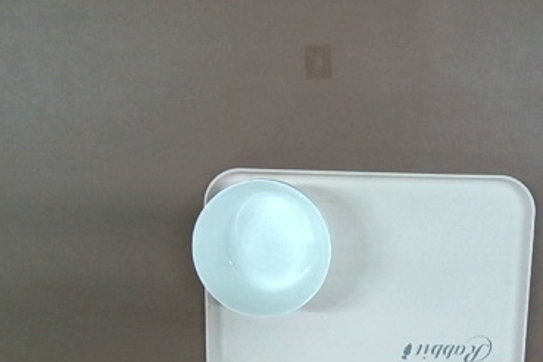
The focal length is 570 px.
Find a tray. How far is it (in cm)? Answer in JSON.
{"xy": [434, 289], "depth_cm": 54.5}
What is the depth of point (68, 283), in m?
0.554
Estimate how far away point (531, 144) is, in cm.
52.5
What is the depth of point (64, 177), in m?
0.539
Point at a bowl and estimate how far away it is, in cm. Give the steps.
Position in the image: (262, 250)
Endpoints: (192, 248), (330, 248)
Span in pixels = 330 - 192 = 138 px
Real span ≈ 11.9 cm
Distance from the camera = focal length · real span / span in pixels = 570 · 11.9 / 138 = 49.2 cm
